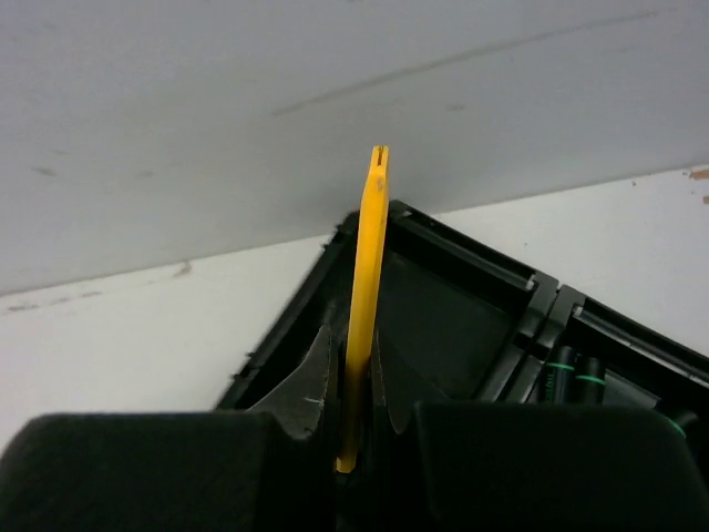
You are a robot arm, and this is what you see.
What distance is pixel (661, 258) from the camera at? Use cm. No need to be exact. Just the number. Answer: 30
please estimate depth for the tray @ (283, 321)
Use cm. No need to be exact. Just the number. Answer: 25
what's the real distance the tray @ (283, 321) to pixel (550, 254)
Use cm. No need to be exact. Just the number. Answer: 19
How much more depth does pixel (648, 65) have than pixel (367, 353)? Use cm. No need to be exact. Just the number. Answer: 10
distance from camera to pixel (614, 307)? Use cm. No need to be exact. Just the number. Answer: 28
